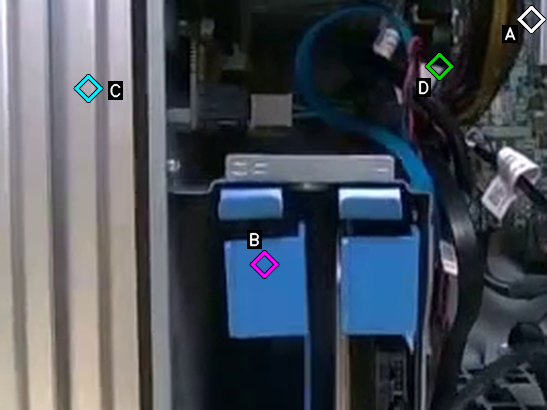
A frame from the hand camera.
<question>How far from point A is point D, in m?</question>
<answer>0.053 metres</answer>
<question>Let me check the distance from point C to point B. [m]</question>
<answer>0.191 metres</answer>
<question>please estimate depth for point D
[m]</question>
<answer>0.315 metres</answer>
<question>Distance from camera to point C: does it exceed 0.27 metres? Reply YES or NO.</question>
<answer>YES</answer>
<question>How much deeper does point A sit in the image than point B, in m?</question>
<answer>0.122 metres</answer>
